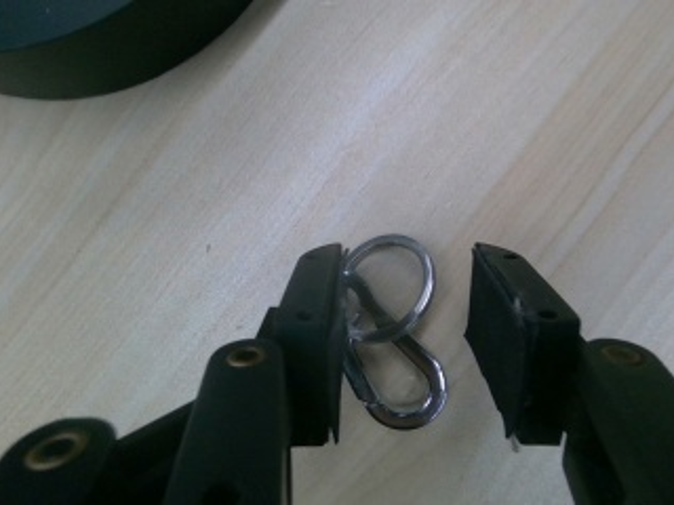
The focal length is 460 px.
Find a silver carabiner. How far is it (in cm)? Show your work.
Position in the image: (392, 331)
Opposite edges: (379, 239), (400, 427)
Span in pixels = √((400 - 379)² + (427 - 239)²) = 189 px
True span ≈ 5.2 cm
Distance from the camera = focal length × true span / span in pixels = 460 × 5.2 / 189 = 12.7 cm
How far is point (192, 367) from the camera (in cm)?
13.2
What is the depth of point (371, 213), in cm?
13.1
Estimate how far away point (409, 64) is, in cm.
13.2
